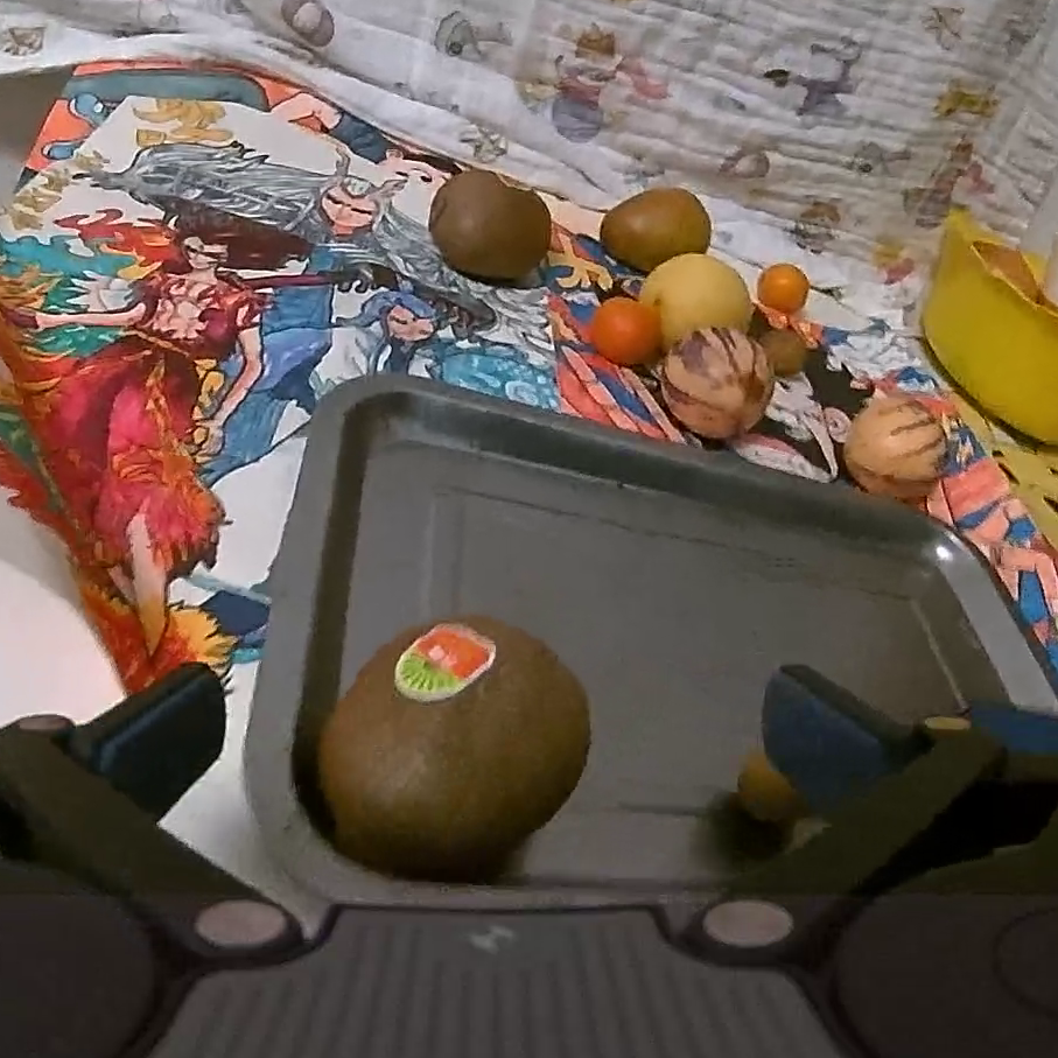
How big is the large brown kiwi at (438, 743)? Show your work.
Physical size ~ 5.3 cm
Edge pixels: (359, 669), (533, 833)
Size in pixels = sqrt((533 - 359)**2 + (833 - 669)**2) = 239 px
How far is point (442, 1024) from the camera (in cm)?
4.8
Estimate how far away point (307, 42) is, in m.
0.48
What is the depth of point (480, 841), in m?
0.17
